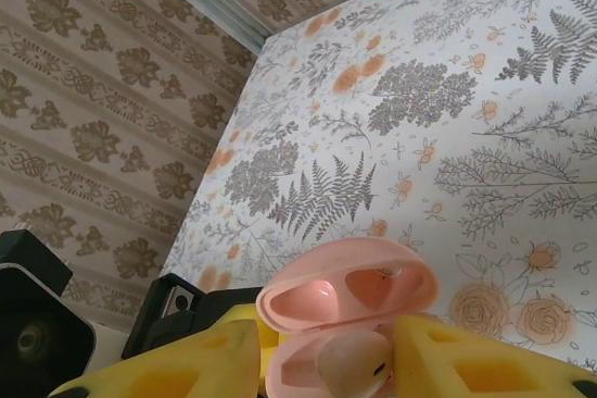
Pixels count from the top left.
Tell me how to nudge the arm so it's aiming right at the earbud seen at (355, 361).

0.005 meters to the right, 0.000 meters down

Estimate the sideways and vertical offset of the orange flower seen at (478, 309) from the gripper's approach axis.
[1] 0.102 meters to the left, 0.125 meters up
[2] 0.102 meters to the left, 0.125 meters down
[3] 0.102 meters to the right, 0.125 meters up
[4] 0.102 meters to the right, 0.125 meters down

4

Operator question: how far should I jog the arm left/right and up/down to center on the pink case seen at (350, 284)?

0.006 meters to the right, 0.003 meters up

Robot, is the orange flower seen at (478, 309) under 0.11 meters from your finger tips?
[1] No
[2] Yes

1

